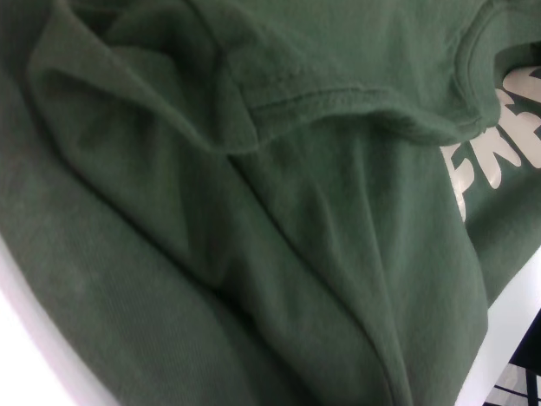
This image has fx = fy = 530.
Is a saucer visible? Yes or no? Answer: No.
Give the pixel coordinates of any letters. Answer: (505, 124)
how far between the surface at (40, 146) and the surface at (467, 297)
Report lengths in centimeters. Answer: 18.6
